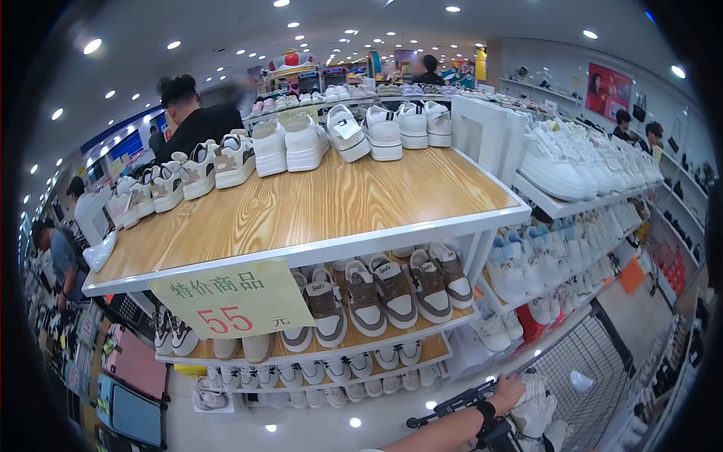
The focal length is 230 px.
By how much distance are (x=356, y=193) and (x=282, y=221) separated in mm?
140

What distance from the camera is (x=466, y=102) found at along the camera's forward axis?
1.544 feet

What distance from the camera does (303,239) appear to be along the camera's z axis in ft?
1.055

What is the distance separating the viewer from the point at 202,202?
0.434 meters

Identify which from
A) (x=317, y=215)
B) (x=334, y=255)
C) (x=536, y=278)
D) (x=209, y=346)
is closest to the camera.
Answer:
(x=334, y=255)

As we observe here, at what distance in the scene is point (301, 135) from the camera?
17.43 inches

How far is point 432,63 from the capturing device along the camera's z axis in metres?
1.908

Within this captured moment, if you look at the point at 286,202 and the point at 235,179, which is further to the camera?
the point at 235,179

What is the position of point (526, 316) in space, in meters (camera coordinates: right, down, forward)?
(0.774, 0.400, 0.919)

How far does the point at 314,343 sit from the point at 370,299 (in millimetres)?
199

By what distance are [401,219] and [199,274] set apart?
13.03 inches

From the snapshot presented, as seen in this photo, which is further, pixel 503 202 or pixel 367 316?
pixel 367 316

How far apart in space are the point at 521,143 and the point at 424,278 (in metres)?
0.439

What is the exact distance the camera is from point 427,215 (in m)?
0.355

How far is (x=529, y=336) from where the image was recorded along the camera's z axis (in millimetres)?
905

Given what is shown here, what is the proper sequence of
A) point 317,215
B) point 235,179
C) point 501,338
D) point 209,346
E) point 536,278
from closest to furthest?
1. point 317,215
2. point 235,179
3. point 209,346
4. point 536,278
5. point 501,338

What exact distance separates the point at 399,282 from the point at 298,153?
16.74 inches

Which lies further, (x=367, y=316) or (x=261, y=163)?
(x=367, y=316)

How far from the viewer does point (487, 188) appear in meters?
0.418

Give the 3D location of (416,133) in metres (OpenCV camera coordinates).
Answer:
(0.115, -0.266, 0.547)

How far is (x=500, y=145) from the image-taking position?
429 mm

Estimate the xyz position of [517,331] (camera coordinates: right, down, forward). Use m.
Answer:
(0.626, 0.407, 0.790)

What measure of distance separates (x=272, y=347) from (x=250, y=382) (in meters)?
0.413
